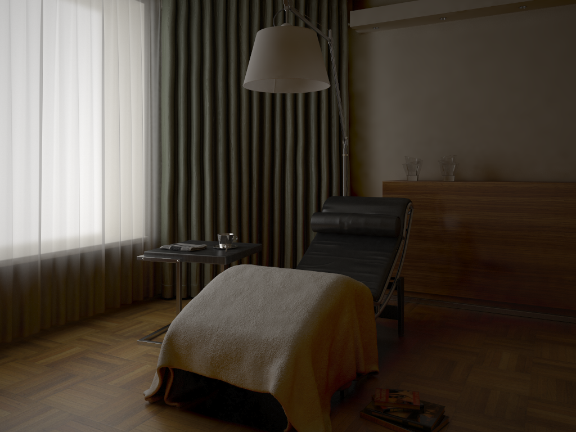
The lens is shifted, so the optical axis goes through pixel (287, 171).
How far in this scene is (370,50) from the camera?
427 centimetres

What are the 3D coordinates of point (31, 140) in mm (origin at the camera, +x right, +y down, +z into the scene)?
(-1468, -174, 2846)

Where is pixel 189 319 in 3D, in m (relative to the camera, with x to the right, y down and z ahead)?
(-0.40, 0.61, 2.03)

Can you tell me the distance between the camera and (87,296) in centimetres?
319

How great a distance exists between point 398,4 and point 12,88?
110 inches

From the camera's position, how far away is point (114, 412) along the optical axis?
2005 mm

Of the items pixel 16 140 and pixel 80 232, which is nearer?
pixel 16 140

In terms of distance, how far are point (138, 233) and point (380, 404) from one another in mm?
2240

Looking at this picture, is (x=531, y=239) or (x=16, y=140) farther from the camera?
(x=531, y=239)

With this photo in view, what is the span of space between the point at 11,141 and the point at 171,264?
4.88 ft

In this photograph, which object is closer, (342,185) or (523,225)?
(523,225)

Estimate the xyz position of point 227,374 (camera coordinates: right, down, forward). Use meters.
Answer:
(-0.23, 0.76, 1.86)

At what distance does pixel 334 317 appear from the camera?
6.69 feet

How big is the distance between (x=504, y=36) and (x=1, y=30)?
339 centimetres

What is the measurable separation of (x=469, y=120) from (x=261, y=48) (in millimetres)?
2139

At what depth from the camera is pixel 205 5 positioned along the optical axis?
379 cm

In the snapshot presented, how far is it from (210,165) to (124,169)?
2.06 feet

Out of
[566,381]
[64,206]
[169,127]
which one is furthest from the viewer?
[169,127]

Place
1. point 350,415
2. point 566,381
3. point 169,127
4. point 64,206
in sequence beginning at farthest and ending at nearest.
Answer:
1. point 169,127
2. point 64,206
3. point 566,381
4. point 350,415

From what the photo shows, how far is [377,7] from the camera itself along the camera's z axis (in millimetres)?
4001

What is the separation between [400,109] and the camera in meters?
4.15

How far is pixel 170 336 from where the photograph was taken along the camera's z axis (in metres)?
2.01

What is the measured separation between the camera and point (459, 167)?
3.93 metres
